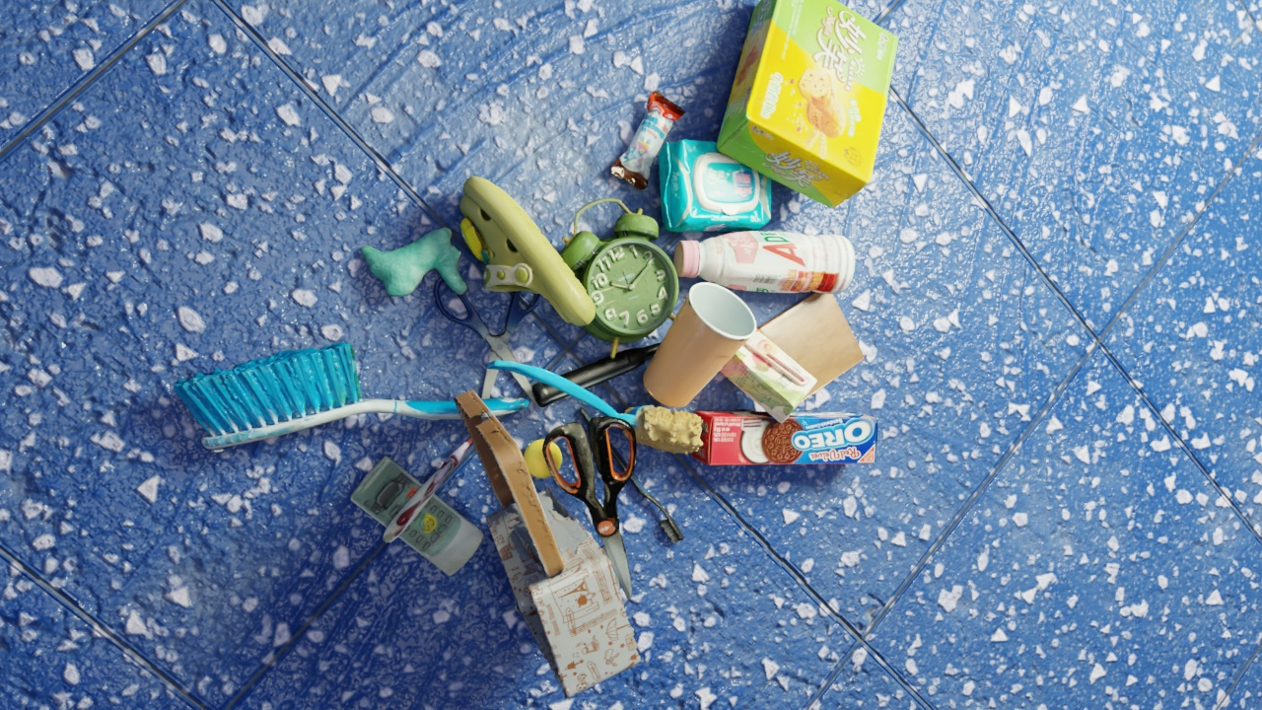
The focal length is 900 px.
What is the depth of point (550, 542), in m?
0.808
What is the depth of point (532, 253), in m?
0.857
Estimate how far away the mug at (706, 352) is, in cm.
94.2
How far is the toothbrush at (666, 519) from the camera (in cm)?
98.8
